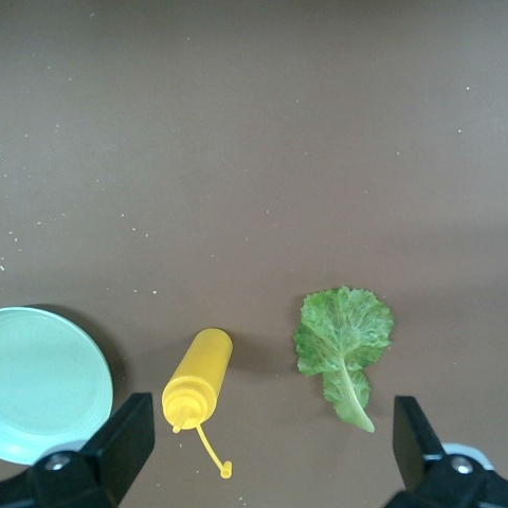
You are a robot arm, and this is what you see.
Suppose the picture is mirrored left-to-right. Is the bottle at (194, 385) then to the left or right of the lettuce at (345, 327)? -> right
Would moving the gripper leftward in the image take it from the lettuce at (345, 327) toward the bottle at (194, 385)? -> yes
